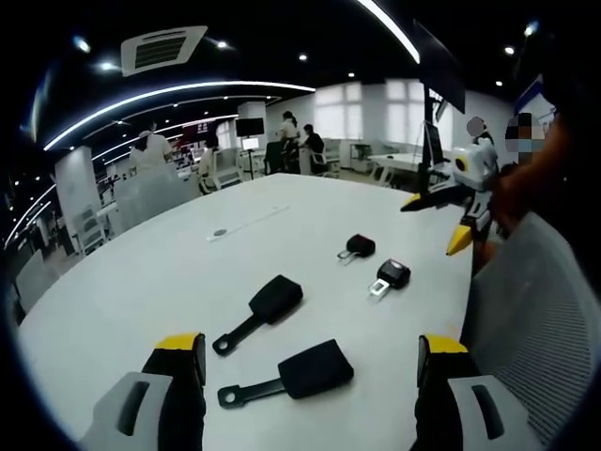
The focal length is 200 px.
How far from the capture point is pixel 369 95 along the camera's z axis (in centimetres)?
375.1

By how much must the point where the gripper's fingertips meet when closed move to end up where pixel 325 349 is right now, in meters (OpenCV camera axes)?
(0.014, 0.065, 0.086)

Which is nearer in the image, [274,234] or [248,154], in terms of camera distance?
[274,234]

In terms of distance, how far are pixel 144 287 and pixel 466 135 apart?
4.355 m

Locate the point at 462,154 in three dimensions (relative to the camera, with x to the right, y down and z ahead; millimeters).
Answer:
(234, -132, 216)

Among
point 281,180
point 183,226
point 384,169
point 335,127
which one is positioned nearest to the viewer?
point 183,226

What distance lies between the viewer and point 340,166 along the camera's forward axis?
485.7 cm

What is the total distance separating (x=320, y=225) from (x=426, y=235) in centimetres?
29.3

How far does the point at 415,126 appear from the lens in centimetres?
342.1

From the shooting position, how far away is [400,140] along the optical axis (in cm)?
381.6

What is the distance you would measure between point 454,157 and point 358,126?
5.062 m

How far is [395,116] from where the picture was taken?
361.5 cm

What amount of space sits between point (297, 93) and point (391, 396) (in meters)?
6.716

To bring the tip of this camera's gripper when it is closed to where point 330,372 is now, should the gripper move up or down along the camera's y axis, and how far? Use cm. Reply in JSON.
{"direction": "down", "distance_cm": 8.1}

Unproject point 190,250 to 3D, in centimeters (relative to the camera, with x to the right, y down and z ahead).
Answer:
(-32.2, 2.6, 46.8)

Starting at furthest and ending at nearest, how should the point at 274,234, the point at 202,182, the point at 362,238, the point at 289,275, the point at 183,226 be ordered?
1. the point at 202,182
2. the point at 183,226
3. the point at 274,234
4. the point at 362,238
5. the point at 289,275

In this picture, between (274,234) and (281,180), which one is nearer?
(274,234)

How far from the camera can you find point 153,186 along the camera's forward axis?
875 millimetres

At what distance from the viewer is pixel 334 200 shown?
71.9 centimetres

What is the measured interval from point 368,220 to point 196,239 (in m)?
0.508

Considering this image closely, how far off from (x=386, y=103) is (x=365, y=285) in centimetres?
493.8

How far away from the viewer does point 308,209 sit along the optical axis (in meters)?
0.648

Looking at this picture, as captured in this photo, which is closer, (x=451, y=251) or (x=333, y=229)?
(x=451, y=251)

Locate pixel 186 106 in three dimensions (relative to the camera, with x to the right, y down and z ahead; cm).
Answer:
(-357.2, -388.4, 396.0)

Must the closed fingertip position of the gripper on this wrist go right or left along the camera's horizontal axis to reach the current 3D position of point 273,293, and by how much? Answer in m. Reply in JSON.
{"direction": "left", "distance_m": 0.057}

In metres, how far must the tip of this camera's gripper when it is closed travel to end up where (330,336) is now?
0.152

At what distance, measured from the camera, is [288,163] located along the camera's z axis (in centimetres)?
323.0
